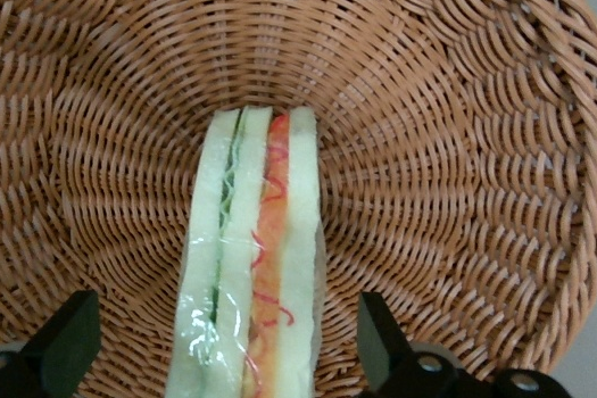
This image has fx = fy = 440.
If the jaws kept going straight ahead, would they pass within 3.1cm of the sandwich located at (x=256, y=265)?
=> yes
